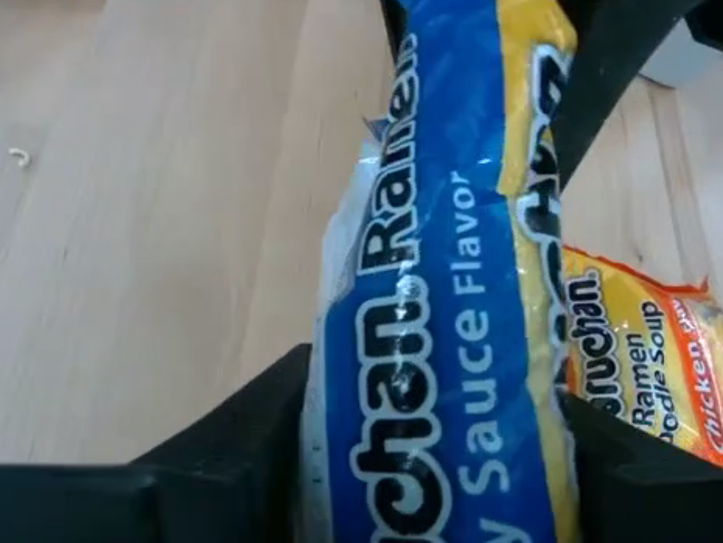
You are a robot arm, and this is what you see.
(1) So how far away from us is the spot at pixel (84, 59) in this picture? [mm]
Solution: 217 millimeters.
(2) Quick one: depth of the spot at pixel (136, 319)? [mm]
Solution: 185 millimeters.
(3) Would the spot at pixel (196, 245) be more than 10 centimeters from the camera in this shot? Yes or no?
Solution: Yes.
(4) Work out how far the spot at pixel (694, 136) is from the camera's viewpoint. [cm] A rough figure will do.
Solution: 35 centimeters.
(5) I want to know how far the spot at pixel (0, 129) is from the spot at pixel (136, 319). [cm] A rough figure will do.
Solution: 10 centimeters.
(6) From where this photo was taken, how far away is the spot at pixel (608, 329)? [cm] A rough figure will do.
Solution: 21 centimeters.
